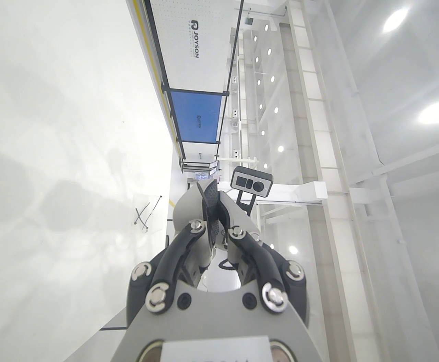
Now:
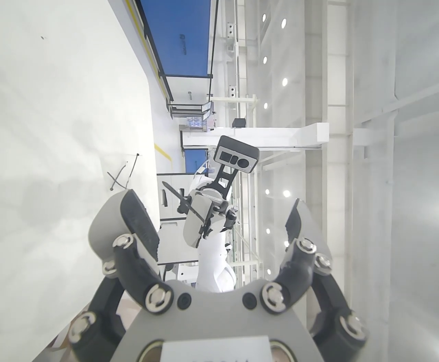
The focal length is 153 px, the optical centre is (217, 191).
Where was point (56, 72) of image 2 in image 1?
[124, 136]
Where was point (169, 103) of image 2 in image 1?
[182, 161]
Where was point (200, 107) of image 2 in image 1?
[208, 165]
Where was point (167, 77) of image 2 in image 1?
[183, 142]
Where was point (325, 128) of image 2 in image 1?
[322, 186]
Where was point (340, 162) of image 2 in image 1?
[343, 219]
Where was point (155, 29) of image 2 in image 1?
[178, 110]
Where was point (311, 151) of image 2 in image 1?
[312, 206]
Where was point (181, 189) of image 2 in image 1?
hidden
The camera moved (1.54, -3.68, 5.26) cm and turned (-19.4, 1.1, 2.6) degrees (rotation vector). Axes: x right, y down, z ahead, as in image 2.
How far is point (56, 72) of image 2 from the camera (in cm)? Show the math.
Same point in image 1: (124, 136)
Lens distortion: too large to triangulate
Depth ≈ 19.9 cm
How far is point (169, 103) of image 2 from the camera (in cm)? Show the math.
Same point in image 1: (182, 161)
Lens distortion: small
With the camera's turn undone = (182, 161) rotated by (19.4, -1.1, -2.6) degrees = (171, 103)
Disparity in x = 171 − 169 = 2 px, too small to triangulate
Depth ≈ 336.5 cm
